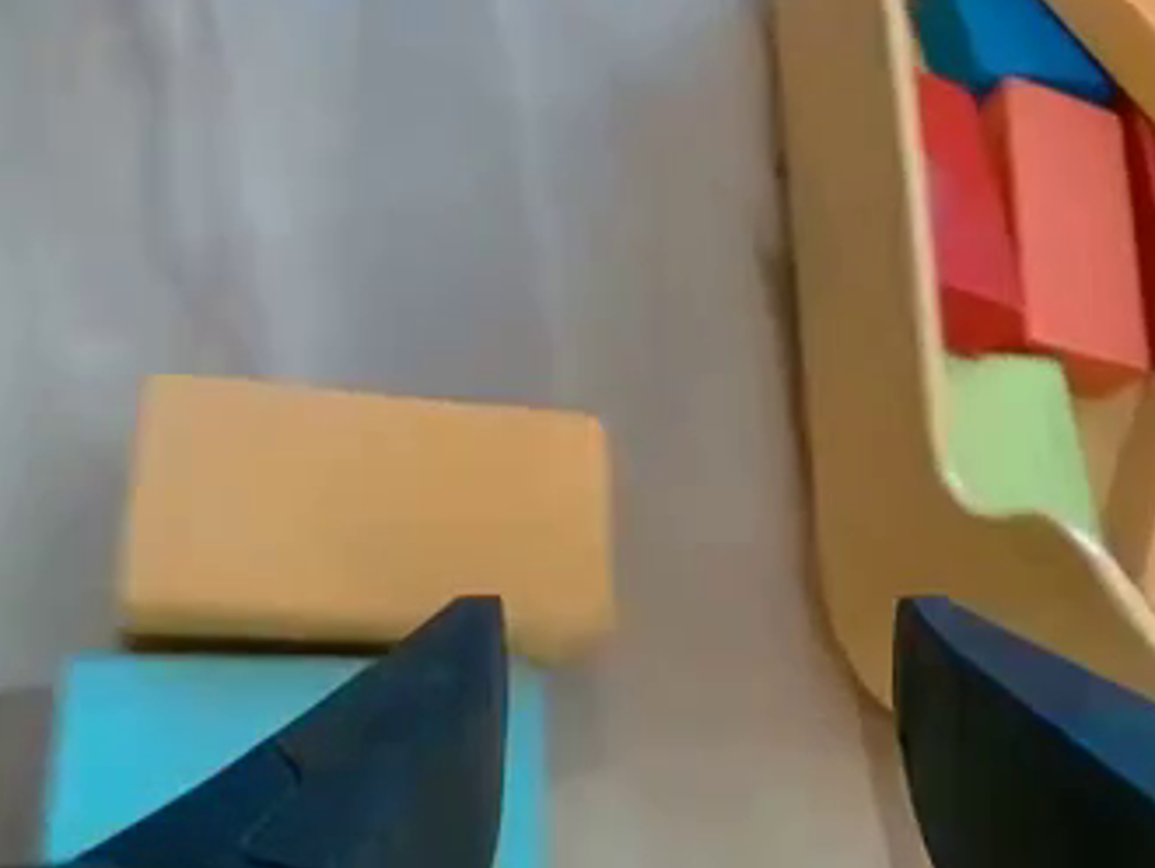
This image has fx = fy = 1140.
Would you mind estimating how wide the tan block @ (341, 509) is in cm? No need to be exact.
3
Camera-to-tan block @ (341, 509) range in cm? No need to be exact.
14
How long would the tan block @ (341, 509) be if I held it up to a ruler in cm? No need to be exact.
6
